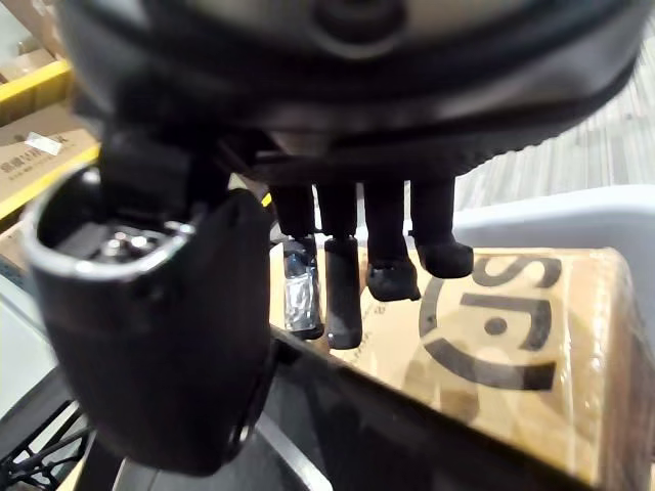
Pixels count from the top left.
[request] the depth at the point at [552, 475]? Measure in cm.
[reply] ~8.0 cm
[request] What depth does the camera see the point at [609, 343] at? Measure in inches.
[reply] ~3.9 in
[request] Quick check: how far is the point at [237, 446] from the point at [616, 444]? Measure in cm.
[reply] ~11.3 cm
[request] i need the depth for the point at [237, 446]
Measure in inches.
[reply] ~2.8 in
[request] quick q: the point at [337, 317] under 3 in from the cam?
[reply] nope
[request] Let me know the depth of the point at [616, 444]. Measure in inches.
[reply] ~3.7 in
